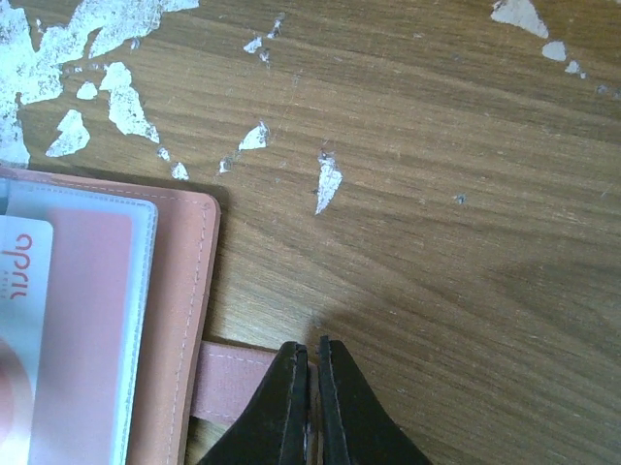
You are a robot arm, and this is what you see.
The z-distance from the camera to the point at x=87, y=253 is 10.7 cm.
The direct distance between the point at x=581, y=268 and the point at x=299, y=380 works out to 6.6 cm.
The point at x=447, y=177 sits 9.1 cm from the camera.
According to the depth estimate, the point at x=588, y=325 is 8.2 cm from the camera.
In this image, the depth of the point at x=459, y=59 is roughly 9.0 cm.
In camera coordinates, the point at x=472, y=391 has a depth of 8.9 cm.
